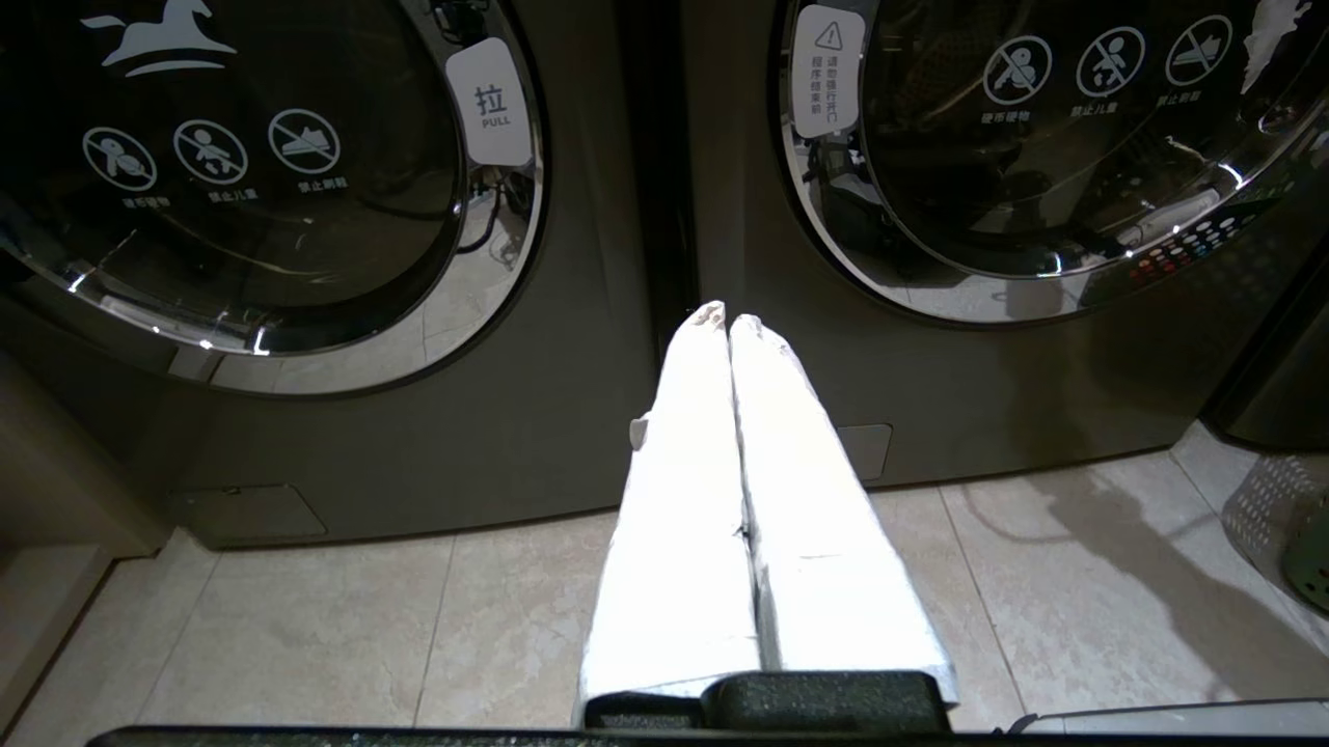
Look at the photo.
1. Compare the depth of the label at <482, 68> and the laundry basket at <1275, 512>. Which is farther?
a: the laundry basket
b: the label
a
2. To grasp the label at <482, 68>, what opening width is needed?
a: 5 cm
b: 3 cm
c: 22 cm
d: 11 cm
a
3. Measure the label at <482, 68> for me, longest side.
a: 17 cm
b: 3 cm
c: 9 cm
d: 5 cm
c
